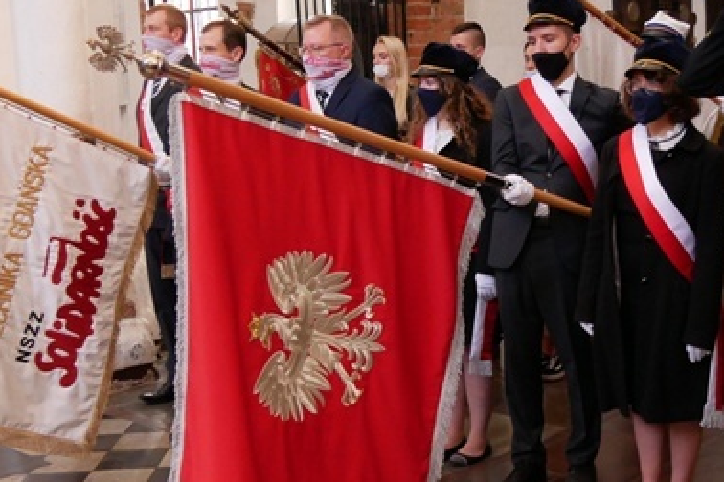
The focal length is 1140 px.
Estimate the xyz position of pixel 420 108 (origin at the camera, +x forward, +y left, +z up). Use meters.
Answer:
(4.36, -0.23, 0.51)

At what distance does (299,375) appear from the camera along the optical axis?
3.10 m

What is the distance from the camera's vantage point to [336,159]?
3.18m

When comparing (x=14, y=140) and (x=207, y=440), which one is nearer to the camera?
(x=207, y=440)

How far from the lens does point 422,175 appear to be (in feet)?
11.0

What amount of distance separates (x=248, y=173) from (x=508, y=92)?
1309mm

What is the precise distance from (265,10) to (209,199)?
13375 mm

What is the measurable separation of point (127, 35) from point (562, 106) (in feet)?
9.76

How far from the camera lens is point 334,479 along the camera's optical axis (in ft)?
10.5

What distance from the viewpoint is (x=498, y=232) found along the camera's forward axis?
397cm

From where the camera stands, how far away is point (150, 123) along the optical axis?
5130 mm

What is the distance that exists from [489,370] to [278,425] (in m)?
1.45

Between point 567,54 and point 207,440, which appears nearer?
point 207,440

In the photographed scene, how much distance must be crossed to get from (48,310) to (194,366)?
1309mm

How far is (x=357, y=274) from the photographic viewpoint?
10.5ft

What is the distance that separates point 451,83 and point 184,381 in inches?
69.3

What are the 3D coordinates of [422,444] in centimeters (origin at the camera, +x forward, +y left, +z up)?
(334, -18, -60)

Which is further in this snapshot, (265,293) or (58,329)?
(58,329)

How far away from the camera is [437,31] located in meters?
8.47

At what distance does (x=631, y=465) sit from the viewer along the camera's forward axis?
4266 mm

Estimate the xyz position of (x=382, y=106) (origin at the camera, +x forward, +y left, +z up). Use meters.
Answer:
(4.28, -0.08, 0.51)
